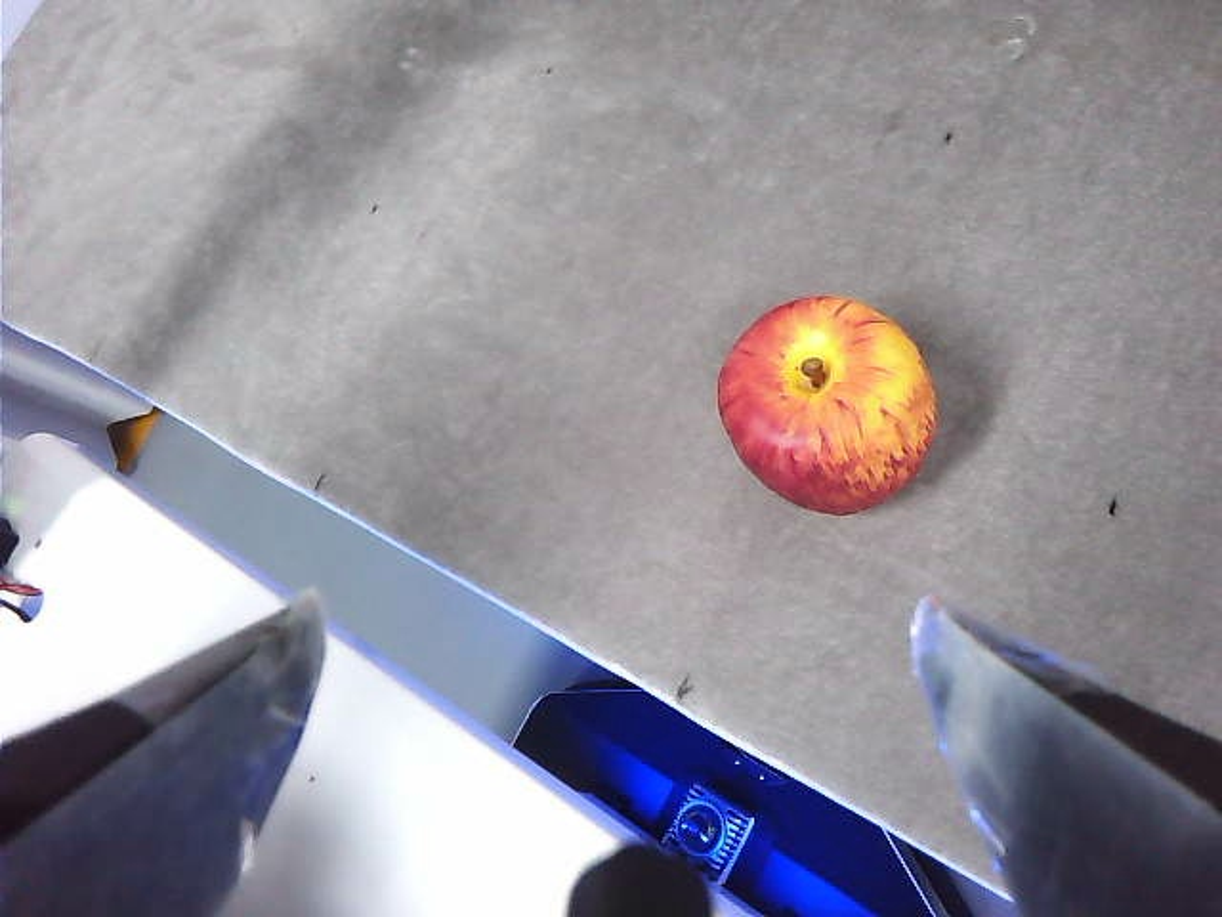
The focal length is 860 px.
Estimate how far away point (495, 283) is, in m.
0.430
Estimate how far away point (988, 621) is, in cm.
29.5
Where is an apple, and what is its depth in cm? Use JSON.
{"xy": [825, 386], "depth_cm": 27.8}
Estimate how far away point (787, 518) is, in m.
0.334
